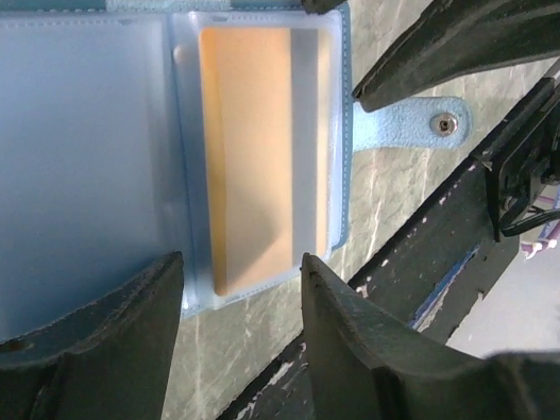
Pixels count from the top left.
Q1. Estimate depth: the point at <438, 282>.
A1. 302 mm.

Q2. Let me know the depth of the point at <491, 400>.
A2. 37 mm.

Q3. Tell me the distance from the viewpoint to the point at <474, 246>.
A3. 328 mm.

